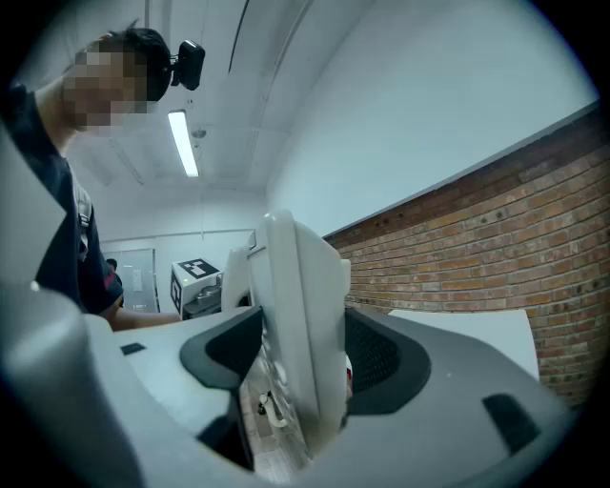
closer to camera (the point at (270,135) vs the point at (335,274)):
The point at (335,274).
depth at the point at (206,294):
0.17m.
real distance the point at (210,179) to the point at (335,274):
3.32m.
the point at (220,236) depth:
2.61m.
